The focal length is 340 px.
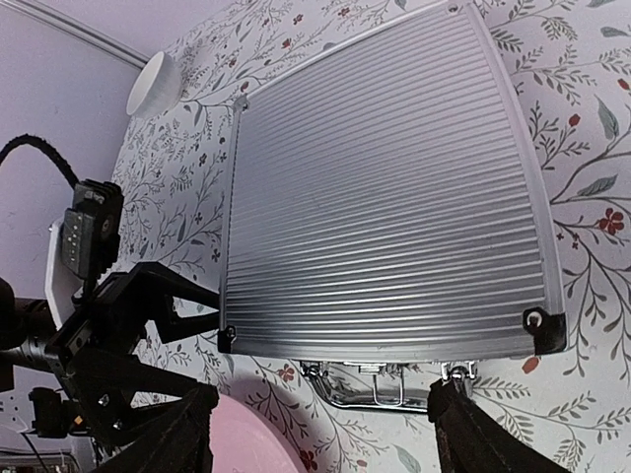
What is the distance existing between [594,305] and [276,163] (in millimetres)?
213

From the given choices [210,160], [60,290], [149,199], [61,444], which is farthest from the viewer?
[61,444]

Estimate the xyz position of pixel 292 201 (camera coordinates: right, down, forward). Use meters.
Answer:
(-0.015, -0.020, 0.200)

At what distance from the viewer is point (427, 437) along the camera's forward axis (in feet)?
0.58

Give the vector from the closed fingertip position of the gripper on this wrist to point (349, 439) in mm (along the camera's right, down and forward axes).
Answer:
(21, 92, 114)

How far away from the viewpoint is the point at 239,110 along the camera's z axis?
0.852ft

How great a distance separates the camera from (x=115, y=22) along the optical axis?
545 millimetres

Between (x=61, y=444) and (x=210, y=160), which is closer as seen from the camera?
(x=210, y=160)

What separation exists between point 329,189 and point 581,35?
0.22 meters

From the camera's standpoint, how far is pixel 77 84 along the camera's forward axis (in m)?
0.58

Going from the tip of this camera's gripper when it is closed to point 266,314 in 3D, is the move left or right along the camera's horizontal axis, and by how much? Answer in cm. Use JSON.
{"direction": "left", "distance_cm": 3.1}

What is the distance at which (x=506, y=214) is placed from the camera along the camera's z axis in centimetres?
12.5

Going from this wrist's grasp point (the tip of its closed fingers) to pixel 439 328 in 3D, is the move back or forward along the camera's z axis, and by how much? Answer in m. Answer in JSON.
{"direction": "forward", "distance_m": 0.039}

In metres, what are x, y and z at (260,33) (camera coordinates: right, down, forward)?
(-0.077, -0.272, 0.396)

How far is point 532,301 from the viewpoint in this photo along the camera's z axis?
0.11 m

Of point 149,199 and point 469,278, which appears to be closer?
point 469,278

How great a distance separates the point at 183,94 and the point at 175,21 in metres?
0.22

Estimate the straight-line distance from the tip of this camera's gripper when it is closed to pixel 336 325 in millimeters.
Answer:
71

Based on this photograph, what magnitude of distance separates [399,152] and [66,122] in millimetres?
769

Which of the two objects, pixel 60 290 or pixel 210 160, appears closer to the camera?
pixel 60 290

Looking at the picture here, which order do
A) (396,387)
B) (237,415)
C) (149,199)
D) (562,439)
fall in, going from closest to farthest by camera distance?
1. (562,439)
2. (396,387)
3. (237,415)
4. (149,199)

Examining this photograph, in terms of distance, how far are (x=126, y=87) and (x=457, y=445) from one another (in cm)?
90.1

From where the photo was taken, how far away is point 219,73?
434 mm

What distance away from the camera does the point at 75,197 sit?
0.15 meters

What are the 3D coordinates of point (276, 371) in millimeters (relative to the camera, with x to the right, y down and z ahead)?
(-33, 112, 258)

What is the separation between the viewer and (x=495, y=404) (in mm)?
159

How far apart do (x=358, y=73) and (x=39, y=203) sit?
733mm
